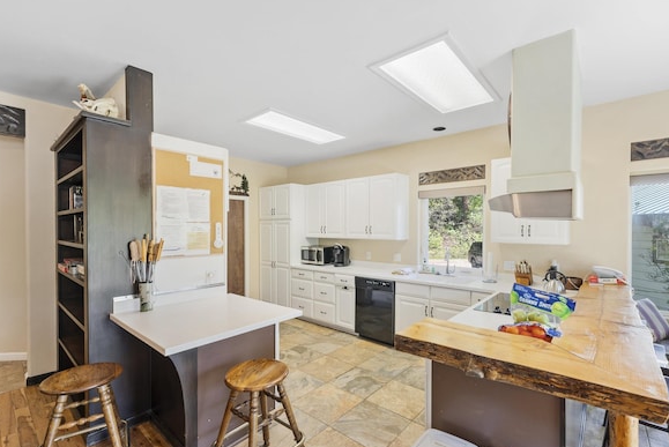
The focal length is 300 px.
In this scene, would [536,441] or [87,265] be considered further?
[87,265]

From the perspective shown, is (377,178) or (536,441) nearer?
(536,441)

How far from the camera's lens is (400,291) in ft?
12.2

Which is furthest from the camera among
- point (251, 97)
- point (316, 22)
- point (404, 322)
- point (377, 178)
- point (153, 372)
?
point (377, 178)

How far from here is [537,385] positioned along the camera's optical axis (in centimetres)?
104

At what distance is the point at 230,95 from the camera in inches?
112

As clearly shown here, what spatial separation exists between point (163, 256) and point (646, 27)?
362 centimetres

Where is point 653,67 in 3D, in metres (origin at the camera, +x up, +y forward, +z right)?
(1.18, 2.24, 2.41)

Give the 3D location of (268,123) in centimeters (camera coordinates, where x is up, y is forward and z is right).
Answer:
(116, 358, -76)

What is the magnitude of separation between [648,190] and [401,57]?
8.83ft

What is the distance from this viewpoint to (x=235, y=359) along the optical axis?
202 cm

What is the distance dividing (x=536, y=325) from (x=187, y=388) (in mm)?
1970

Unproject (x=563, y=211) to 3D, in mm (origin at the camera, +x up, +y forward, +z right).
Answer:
(67, 1768, 1372)

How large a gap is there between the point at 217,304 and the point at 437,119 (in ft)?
9.45

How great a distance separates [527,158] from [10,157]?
16.0ft

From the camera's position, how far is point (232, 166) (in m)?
5.20

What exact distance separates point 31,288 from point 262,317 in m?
2.46

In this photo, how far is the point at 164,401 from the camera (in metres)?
2.16

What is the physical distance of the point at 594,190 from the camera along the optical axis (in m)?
2.91

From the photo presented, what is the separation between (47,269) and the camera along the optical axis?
9.71 ft

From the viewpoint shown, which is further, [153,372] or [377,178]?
[377,178]

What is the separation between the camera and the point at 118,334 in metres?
2.20

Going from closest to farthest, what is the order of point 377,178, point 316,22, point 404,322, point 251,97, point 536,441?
1. point 536,441
2. point 316,22
3. point 251,97
4. point 404,322
5. point 377,178
